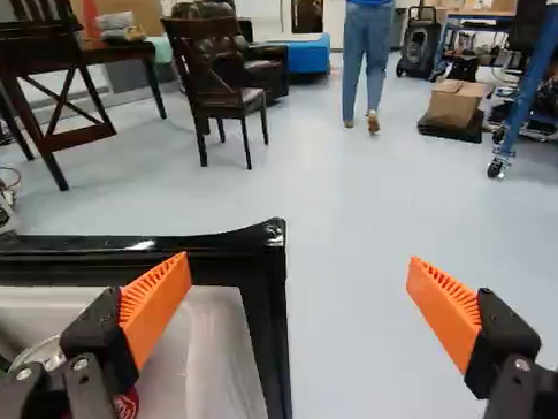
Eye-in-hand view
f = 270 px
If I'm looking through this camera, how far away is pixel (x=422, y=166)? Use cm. 184.6 centimetres
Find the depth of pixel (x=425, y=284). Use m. 0.152 metres
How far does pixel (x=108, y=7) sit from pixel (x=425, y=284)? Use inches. 100.7 inches
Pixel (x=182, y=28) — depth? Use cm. 148.5 centimetres
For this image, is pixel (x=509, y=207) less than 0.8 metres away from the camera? no
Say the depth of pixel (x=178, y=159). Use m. 2.099 metres
